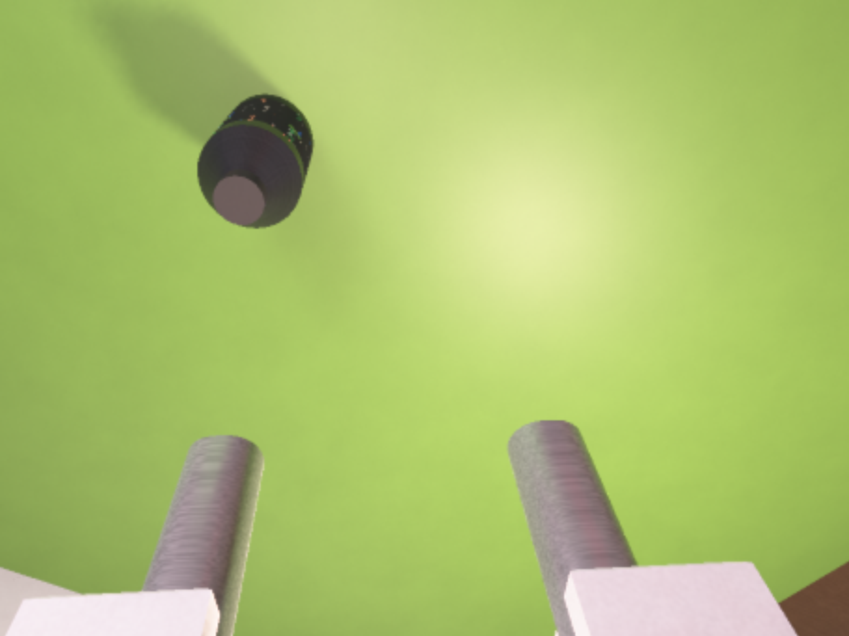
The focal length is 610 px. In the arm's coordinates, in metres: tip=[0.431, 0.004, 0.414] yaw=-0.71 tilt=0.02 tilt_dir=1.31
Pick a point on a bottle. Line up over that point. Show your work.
Bottle: pixel (257, 162)
Where the gripper would land: (373, 68)
Offset right in the image: about -0.073 m
Offset up in the image: about -0.034 m
Image right, in the arm's axes = (cos(yaw), sin(yaw)) = (cos(-0.71), sin(-0.71)) = (0.758, -0.652)
Image up, in the arm's axes = (-sin(yaw), cos(yaw)) = (0.652, 0.758)
Move = offset right * image right + offset up * image up = -0.073 * (0.758, -0.652) + (-0.034) * (0.652, 0.758) = (-0.078, 0.022) m
Goal = tip + move = (0.431, 0.004) + (-0.078, 0.022) = (0.353, 0.026) m
Length of the move = sqrt((-0.078)^2 + 0.022^2) = 0.081 m
Already lined up (within 0.02 m)? 0.081 >= 0.02, so no
